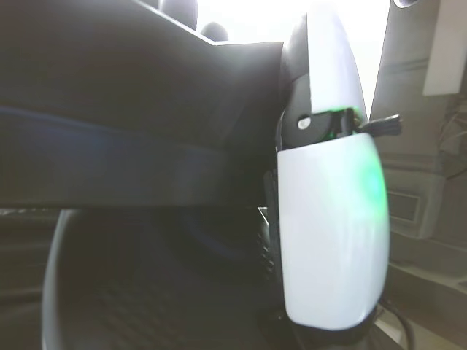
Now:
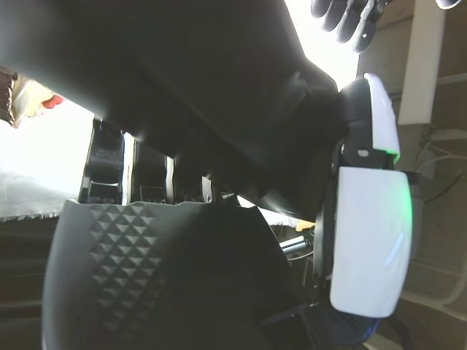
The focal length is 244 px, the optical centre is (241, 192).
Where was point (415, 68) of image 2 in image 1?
[444, 31]
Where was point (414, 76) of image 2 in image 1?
[443, 41]
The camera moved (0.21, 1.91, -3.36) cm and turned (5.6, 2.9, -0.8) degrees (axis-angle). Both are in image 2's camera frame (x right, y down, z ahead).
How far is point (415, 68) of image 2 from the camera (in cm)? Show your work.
Same point in image 1: (444, 31)
Lens distortion: too large to triangulate
Estimated depth ≈ 181.3 cm
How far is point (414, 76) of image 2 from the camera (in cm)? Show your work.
Same point in image 1: (443, 41)
Lens distortion: too large to triangulate
Estimated depth ≈ 180.7 cm
